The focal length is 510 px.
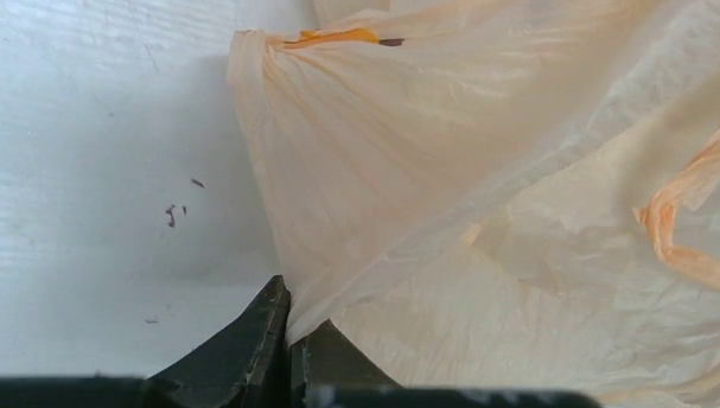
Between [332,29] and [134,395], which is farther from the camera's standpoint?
[332,29]

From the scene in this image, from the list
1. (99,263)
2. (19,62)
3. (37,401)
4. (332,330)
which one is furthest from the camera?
(99,263)

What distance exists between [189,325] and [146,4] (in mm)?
123

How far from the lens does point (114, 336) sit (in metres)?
0.19

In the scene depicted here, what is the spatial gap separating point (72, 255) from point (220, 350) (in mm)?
123

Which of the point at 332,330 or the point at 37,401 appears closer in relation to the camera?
the point at 37,401

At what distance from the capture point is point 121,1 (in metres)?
0.17

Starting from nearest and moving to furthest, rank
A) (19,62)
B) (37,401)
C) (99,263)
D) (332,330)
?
1. (37,401)
2. (332,330)
3. (19,62)
4. (99,263)

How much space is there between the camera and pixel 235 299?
20.9 cm

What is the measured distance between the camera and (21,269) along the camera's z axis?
173 mm

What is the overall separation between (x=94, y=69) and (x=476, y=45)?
0.419ft

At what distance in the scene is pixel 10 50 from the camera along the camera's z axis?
0.16m

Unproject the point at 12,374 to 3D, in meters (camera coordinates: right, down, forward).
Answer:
(-0.132, 0.065, 0.179)

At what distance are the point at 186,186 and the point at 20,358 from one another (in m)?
0.09

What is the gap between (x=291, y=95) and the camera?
16.3 centimetres

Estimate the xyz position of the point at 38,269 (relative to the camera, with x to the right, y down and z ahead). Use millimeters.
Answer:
(-118, 24, 176)

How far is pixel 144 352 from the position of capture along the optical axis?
198 millimetres

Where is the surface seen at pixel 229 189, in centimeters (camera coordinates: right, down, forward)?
(-5.1, -0.6, 19.8)

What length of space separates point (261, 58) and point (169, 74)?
1.50 inches

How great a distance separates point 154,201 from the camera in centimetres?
18.8

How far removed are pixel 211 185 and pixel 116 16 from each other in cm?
6.7

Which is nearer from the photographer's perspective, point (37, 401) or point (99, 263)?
point (37, 401)

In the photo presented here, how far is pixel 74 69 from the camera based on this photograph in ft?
0.55
